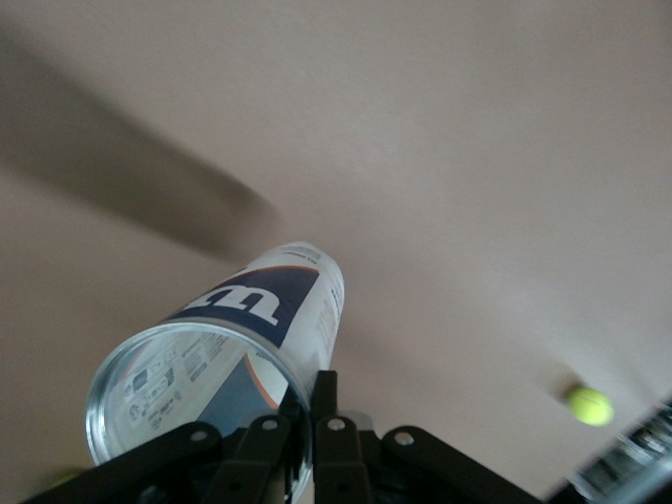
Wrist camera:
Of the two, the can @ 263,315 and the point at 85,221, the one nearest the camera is the can @ 263,315.
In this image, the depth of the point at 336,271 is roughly 26.8cm.
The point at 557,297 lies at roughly 62.0cm from the camera.
